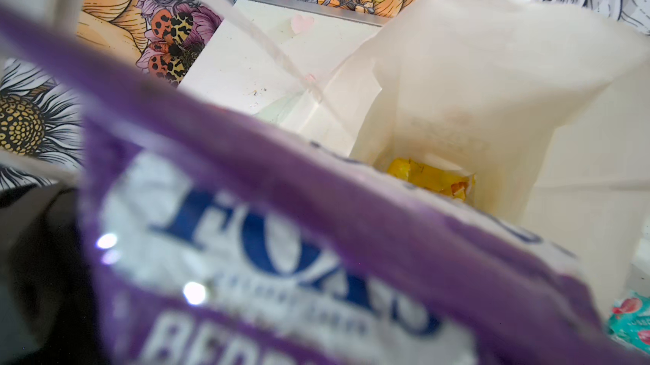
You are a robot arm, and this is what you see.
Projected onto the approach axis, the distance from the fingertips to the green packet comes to 75 mm.
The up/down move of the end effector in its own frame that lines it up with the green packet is 143 mm down.
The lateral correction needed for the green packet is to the right.
